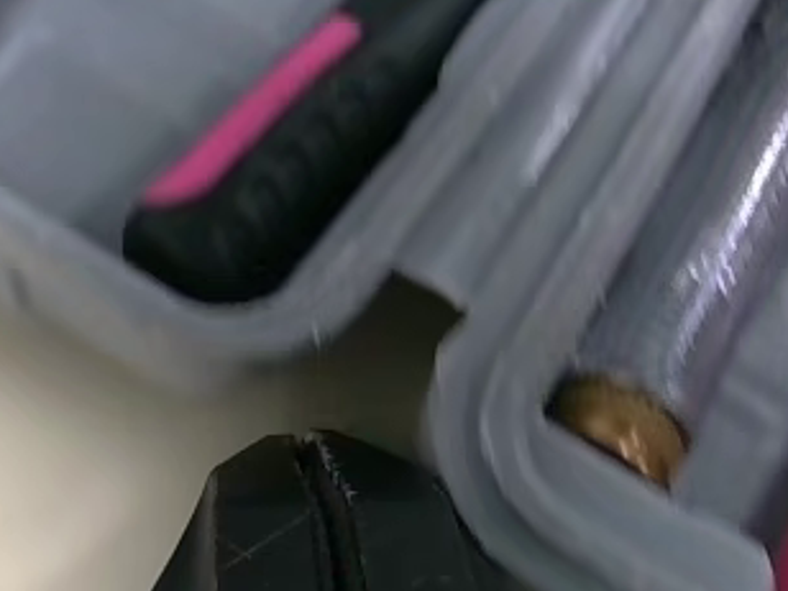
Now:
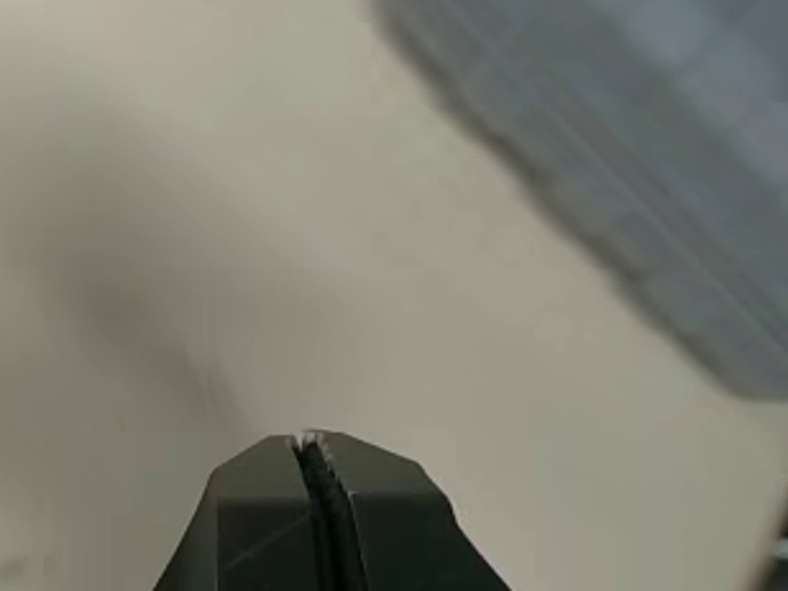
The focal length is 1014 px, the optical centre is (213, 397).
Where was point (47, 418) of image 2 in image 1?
out of view
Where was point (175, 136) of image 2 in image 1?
out of view
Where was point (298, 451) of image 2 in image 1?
on the gripper
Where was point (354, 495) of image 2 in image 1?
on the gripper
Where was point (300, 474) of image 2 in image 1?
on the gripper
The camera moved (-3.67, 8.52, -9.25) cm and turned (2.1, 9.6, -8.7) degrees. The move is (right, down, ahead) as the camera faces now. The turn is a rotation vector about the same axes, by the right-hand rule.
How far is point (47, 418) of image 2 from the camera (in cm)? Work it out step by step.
In image 1: out of view, so can't triangulate
Estimated depth ≈ 14.5 cm
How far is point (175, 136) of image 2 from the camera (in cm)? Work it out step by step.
In image 1: out of view, so can't triangulate
Estimated depth ≈ 16.7 cm
